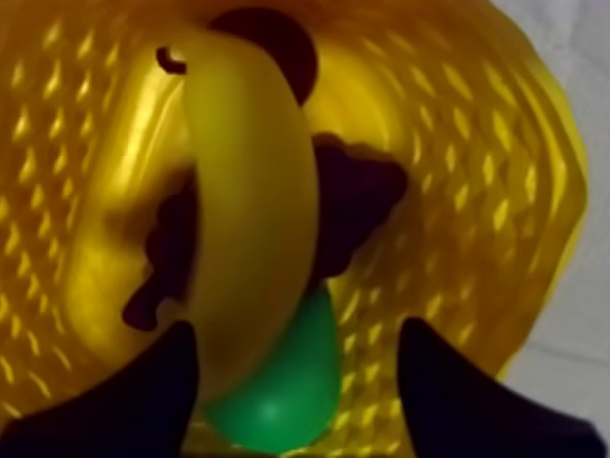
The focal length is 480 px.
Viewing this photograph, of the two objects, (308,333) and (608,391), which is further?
(608,391)

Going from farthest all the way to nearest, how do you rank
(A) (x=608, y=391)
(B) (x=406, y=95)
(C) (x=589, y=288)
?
1. (A) (x=608, y=391)
2. (C) (x=589, y=288)
3. (B) (x=406, y=95)

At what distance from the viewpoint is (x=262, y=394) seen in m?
0.176

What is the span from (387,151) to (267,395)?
106 mm

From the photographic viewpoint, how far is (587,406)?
0.300 m

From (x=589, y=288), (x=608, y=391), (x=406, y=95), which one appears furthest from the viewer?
(x=608, y=391)

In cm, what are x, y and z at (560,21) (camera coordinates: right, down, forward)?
(13.3, -10.9, 20.4)

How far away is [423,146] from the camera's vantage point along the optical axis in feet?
0.568

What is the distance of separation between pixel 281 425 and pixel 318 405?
0.056 feet

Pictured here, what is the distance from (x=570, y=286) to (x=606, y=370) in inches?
4.00

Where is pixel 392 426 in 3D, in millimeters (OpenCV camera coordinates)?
(36, 82, 182)

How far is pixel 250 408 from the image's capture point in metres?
0.176

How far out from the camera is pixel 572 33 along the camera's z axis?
0.680 ft

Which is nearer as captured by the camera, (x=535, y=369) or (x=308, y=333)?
(x=308, y=333)

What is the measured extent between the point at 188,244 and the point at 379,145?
8.2 centimetres

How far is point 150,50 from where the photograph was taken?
0.146m

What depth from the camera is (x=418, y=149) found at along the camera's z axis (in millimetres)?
174

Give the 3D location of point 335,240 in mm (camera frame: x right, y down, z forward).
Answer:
(11, 4, 175)

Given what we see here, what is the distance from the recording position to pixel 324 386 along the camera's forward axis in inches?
7.25

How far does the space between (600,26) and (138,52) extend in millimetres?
236

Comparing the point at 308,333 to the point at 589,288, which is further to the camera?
the point at 589,288

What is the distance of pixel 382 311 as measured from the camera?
0.194 meters
